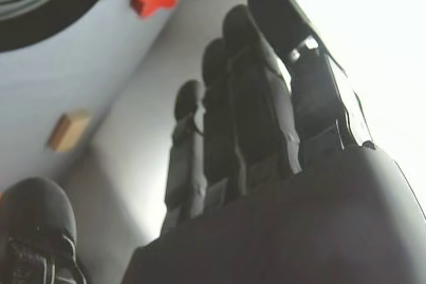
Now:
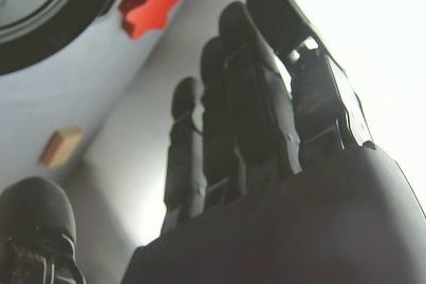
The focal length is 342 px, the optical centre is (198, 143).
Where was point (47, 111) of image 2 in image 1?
[55, 92]
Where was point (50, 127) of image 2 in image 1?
[57, 109]
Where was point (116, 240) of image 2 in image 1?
[123, 226]
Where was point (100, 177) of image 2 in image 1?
[108, 162]
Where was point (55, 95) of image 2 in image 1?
[63, 76]
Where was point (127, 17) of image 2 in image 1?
out of view
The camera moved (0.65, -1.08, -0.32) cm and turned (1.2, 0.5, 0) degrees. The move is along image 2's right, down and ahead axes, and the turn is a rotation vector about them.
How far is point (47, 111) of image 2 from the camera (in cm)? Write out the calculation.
Same point in image 1: (55, 92)
Lens distortion: small
With the camera's turn undone = (55, 92) rotated by (-1.2, -0.5, 0) degrees = (52, 99)
Disparity in y = 99 - 111 = -12 px
Pixels from centre = 99 - 143 = -44 px
Depth = (focal length * move down - pixels from centre * move ahead) / disparity = (342 * (-1.08) - (-44) * (-0.32)) / (-12) = (-369.36 - 14.08) / (-12) = -383.44 / (-12) = 32.0 cm
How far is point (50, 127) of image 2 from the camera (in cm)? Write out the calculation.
Same point in image 1: (57, 109)
Lens distortion: small
With the camera's turn undone = (57, 109) rotated by (-1.2, -0.5, 0) degrees = (54, 116)
Disparity in y = 116 - 127 = -11 px
Pixels from centre = 116 - 143 = -27 px
Depth = (focal length * move down - pixels from centre * move ahead) / disparity = (342 * (-1.08) - (-27) * (-0.32)) / (-11) = (-369.36 - 8.64) / (-11) = -378 / (-11) = 34.4 cm
